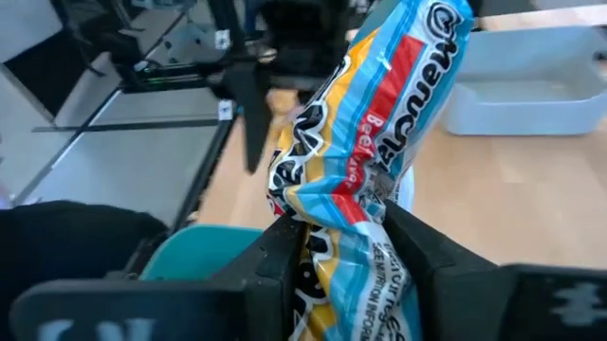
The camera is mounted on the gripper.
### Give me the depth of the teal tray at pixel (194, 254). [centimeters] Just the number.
30.9

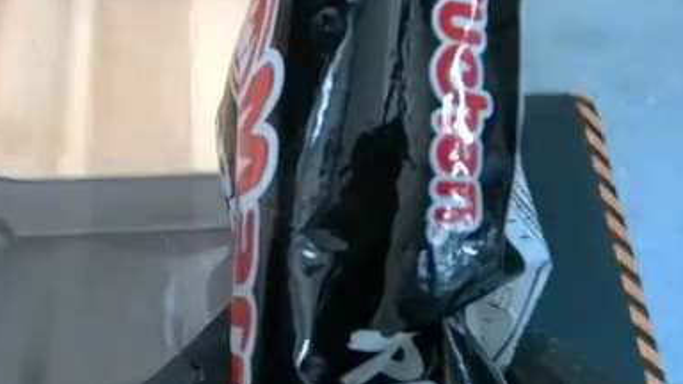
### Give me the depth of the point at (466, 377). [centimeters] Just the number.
6.3

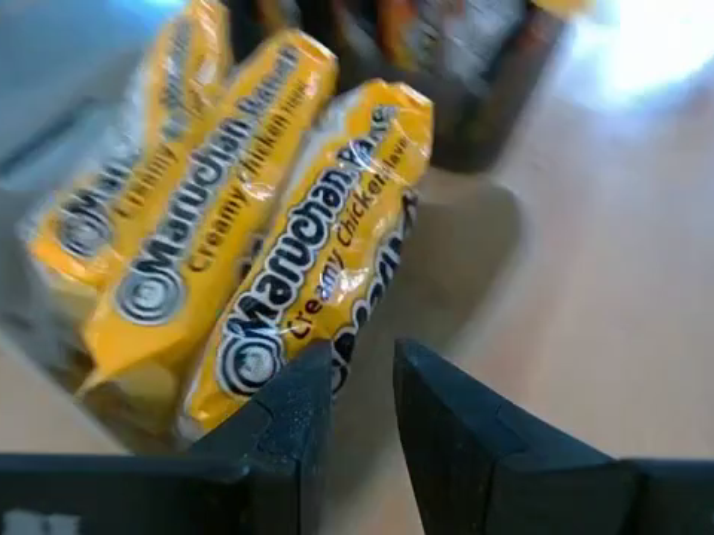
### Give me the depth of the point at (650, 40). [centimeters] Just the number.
38.9

